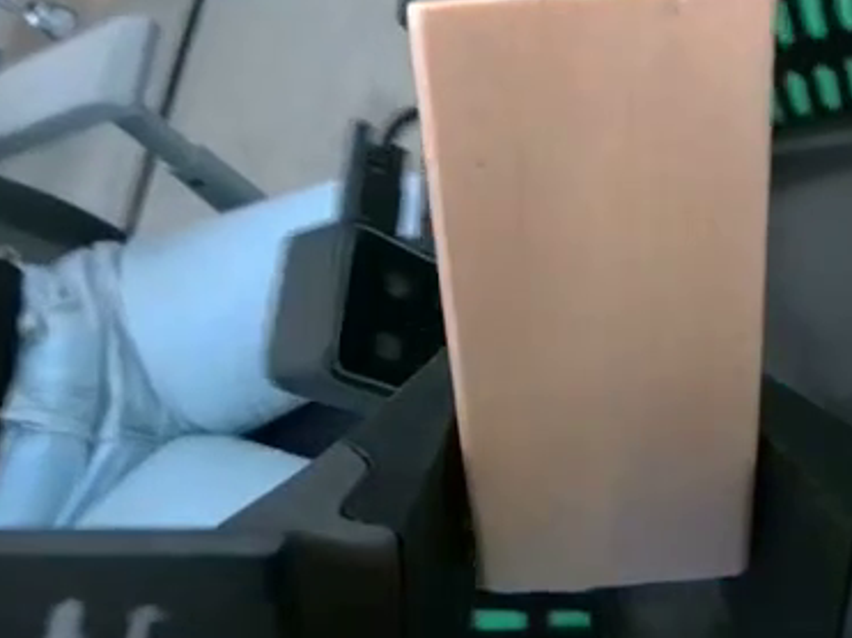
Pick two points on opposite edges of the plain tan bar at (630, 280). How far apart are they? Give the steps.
Physical size ~ 3.0 cm
Opposite edges: (441, 297), (763, 269)
Apparent size = sqrt((763 - 441)**2 + (297 - 269)**2) = 323 px
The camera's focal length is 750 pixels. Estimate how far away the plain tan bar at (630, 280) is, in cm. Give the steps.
Distance from the camera = focal length * physical size / apparent size = 750 * 3.0 / 323 = 7.0 cm
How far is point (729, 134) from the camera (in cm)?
6.3
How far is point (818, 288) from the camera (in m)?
0.18
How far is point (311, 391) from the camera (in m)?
0.21
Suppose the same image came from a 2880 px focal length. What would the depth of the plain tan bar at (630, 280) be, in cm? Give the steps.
Distance from the camera = focal length * physical size / apparent size = 2880 * 3.0 / 323 = 26.7 cm
